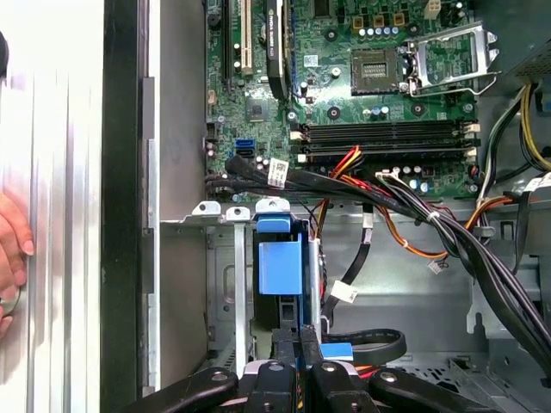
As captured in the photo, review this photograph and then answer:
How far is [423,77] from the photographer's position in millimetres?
297

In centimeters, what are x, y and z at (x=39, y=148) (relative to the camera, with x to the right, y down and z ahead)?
(-24.8, -6.5, 35.7)

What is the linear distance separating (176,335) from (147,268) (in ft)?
0.304

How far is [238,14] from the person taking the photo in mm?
320

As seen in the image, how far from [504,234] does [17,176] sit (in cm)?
46.3

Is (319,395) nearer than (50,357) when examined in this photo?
Yes

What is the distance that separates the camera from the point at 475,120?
291 mm

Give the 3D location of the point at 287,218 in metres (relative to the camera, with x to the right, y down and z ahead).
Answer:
(0.007, 0.005, 0.171)

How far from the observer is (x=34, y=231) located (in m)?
0.352

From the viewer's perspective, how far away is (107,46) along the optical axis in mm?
168

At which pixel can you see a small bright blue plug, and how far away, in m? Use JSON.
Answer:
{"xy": [337, 349], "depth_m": 0.158}

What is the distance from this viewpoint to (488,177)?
0.941 feet

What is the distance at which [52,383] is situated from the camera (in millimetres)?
341

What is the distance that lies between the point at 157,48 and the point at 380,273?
9.97 inches

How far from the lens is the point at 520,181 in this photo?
0.299 meters

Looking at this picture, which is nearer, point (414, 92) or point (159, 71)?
point (159, 71)

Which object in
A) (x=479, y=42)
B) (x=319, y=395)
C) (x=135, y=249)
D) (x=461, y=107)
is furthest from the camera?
(x=461, y=107)

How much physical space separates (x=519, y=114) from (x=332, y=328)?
9.90 inches
